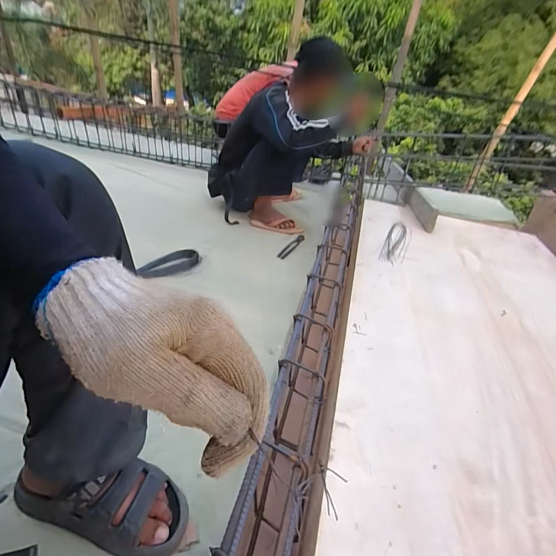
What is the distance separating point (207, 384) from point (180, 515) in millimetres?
459

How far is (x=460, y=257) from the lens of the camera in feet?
5.048

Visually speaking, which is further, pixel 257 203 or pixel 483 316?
pixel 257 203

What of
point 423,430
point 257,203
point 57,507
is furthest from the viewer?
point 257,203

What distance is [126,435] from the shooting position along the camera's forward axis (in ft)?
1.567

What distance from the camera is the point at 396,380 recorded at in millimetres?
845

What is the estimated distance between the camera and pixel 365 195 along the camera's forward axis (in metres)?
2.352

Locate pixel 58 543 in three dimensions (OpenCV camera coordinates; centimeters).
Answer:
(-30.2, 36.4, 48.0)

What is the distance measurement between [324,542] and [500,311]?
1.002 meters

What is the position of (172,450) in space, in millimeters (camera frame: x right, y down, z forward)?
(-189, 308, 625)

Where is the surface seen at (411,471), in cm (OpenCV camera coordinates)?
(24.7, 35.7, 64.6)

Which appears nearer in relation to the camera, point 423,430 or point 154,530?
point 154,530

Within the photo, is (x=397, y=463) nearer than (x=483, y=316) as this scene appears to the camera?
Yes

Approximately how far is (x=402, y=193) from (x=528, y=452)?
69.79 inches

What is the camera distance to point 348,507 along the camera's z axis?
57.6 cm

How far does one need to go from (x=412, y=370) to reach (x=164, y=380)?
834 mm

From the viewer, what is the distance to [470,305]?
1201 millimetres

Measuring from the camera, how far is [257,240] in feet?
5.029

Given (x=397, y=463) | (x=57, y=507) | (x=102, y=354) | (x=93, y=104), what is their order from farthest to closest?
(x=93, y=104) → (x=397, y=463) → (x=57, y=507) → (x=102, y=354)

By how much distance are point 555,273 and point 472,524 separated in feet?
4.818

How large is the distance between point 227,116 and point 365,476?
8.170 ft

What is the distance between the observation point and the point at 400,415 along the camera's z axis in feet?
2.482

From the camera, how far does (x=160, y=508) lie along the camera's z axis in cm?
50.7
